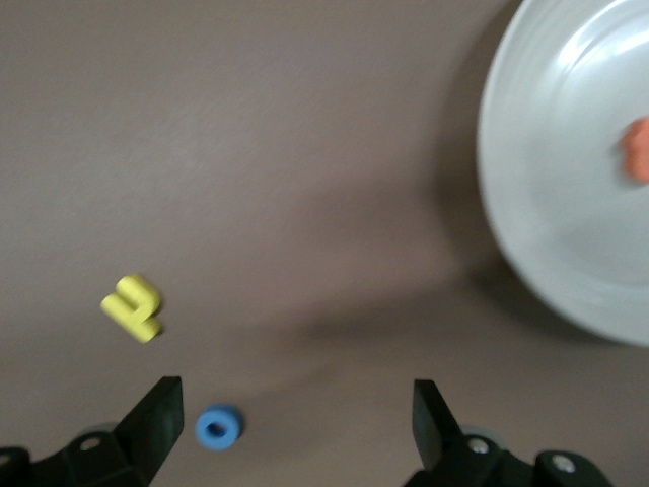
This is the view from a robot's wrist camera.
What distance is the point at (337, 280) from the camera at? 21.4 cm.
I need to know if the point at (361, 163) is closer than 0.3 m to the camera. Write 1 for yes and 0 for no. 1
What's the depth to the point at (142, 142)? 20.4 cm.
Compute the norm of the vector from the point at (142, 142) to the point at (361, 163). 11.5 cm.
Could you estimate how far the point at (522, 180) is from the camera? 19.0 cm.
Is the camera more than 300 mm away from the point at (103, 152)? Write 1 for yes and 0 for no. 0
